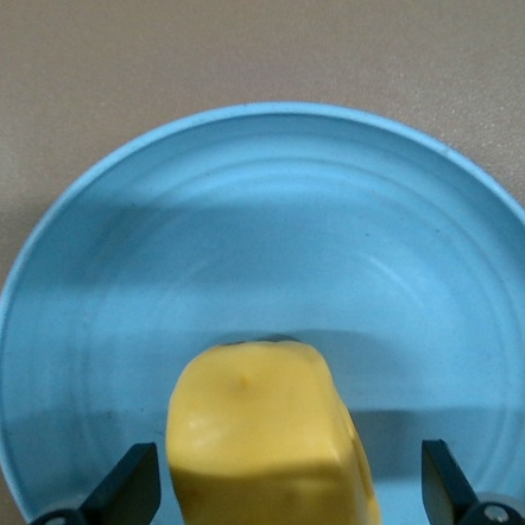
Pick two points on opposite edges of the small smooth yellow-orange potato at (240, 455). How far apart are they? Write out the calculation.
Real size: about 6.0 cm
Opposite edges: (166, 455), (366, 455)
Size in the image = 366 - 166 = 200 px
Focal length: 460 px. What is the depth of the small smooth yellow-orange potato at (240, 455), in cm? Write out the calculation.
Depth = focal length * real size / size in the image = 460 * 6.0 / 200 = 13.8 cm
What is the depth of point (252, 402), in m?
0.130
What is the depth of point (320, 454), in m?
0.127
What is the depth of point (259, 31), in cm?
14.9
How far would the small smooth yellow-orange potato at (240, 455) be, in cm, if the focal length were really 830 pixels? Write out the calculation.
Depth = focal length * real size / size in the image = 830 * 6.0 / 200 = 24.9 cm
